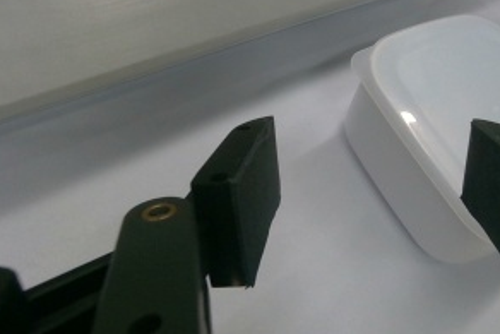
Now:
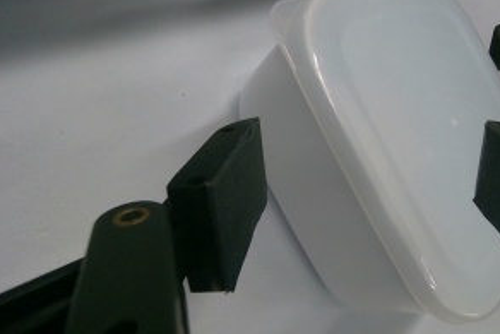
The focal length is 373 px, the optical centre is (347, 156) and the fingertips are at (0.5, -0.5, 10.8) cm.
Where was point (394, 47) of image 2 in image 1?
[442, 65]
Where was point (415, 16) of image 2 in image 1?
[459, 41]
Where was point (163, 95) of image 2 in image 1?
[297, 126]
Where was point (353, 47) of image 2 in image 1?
[408, 70]
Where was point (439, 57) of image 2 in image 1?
[484, 67]
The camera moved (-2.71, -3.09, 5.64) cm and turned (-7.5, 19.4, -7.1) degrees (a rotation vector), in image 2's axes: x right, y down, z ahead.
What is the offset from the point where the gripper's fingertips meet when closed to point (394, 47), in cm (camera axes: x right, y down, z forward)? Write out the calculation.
Match in image 1: (442, 65)
Lens distortion: small
Without the rotation = (442, 65) rotated by (7.5, -19.4, 7.1) degrees = (329, 20)
Disparity in x = 329 - 394 = -65 px
Pixels from centre = 329 - 347 = -18 px
Depth = (focal length * move right - pixels from centre * move ahead) / disparity = (373 * (-2.71) - (-18) * 5.64) / (-65) = (-1010.83 - (-101.52)) / (-65) = -909.31 / (-65) = 14.0 cm
Right of the camera = (x - centre x) * depth / focal length = (394 - 347) * 14.0 / 373 = 1.8 cm
Down from the camera = (y - centre y) * depth / focal length = (47 - 156) * 14.0 / 373 = -4.1 cm
Offset = (right, down, depth) - fingertips = (1.8, -4.1, 14.0) - (0.5, -0.5, 10.8) = (1.3, -3.6, 3.2) cm
If I closed now, would that point be between the fingertips? no
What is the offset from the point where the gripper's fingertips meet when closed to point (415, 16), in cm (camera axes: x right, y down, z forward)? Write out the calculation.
Match in image 1: (459, 41)
Lens distortion: small
Without the rotation = (459, 41) rotated by (7.5, -19.4, 7.1) degrees = (348, -1)
Disparity in x = 348 - 415 = -67 px
Pixels from centre = 348 - 347 = 1 px
Depth = (focal length * move right - pixels from centre * move ahead) / disparity = (373 * (-2.71) - 1 * 5.64) / (-67) = (-1010.83 - 5.64) / (-67) = -1016.47 / (-67) = 15.2 cm
Right of the camera = (x - centre x) * depth / focal length = (415 - 347) * 15.2 / 373 = 2.8 cm
Down from the camera = (y - centre y) * depth / focal length = (16 - 156) * 15.2 / 373 = -5.7 cm
Offset = (right, down, depth) - fingertips = (2.8, -5.7, 15.2) - (0.5, -0.5, 10.8) = (2.3, -5.2, 4.4) cm
If I closed now, would that point be between the fingertips? no
